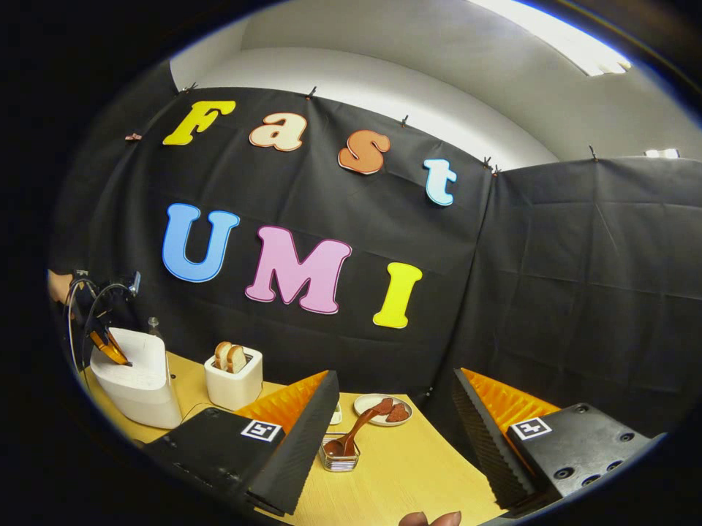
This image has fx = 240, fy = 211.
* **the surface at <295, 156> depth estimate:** 86.0 cm
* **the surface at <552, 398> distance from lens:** 45.3 cm
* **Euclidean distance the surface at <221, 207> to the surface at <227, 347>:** 57.4 cm
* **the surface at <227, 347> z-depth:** 55.1 cm
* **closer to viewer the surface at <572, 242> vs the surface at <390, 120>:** the surface at <572, 242>
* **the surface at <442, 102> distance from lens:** 136.2 cm
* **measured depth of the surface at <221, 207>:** 78.9 cm
